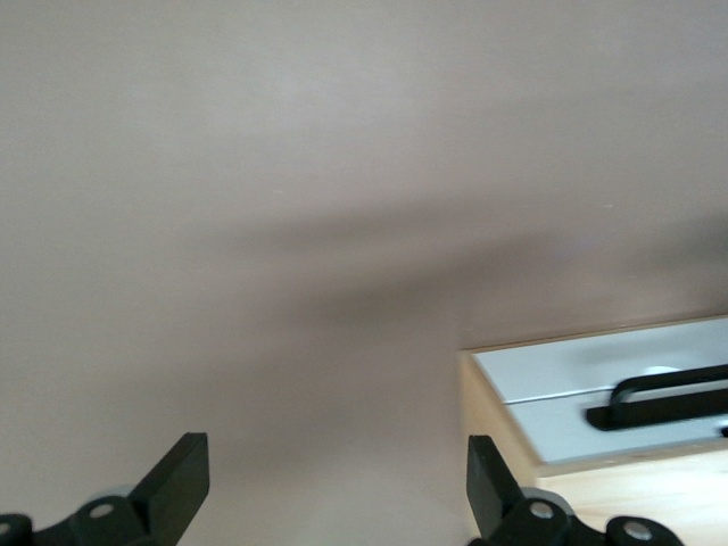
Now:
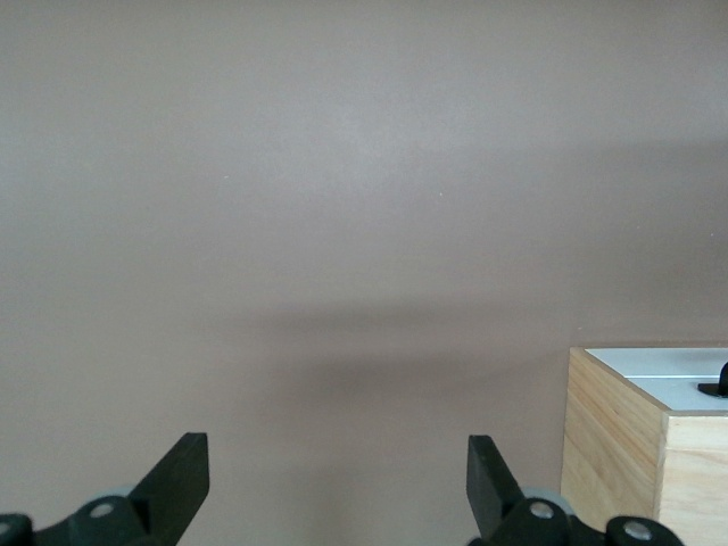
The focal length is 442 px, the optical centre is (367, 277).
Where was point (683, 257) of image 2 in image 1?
[578, 238]
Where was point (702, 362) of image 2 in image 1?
[602, 364]
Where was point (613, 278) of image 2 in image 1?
[502, 271]
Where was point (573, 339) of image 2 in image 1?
[463, 344]
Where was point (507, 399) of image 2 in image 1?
[397, 417]
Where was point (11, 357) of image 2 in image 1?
out of view
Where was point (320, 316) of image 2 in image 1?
[161, 357]
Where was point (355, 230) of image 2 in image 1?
[182, 251]
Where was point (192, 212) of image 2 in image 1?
out of view
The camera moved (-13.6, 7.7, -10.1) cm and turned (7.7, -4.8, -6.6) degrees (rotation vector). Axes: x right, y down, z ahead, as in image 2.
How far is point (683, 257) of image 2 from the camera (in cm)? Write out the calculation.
Same point in image 1: (578, 238)
Lens distortion: small
Corrected for the turn = (578, 238) rotated by (-7.7, 4.8, 6.6) degrees = (625, 325)
Disparity in y = 325 - 257 = 68 px
Pixels from centre = 325 - 277 = 48 px
Depth = (focal length * move down - pixels from centre * move ahead) / disparity = (442 * 7.7 - 48 * (-10.1)) / 68 = (3403.4 - (-484.8)) / 68 = 3888.2 / 68 = 57.2 cm
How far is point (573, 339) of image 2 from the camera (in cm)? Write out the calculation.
Same point in image 1: (463, 344)
Lens distortion: small
Corrected for the turn = (463, 344) rotated by (-7.7, 4.8, 6.6) degrees = (494, 422)
Disparity in y = 422 - 339 = 83 px
Pixels from centre = 422 - 277 = 145 px
Depth = (focal length * move down - pixels from centre * move ahead) / disparity = (442 * 7.7 - 145 * (-10.1)) / 83 = (3403.4 - (-1464.5)) / 83 = 4867.9 / 83 = 58.6 cm
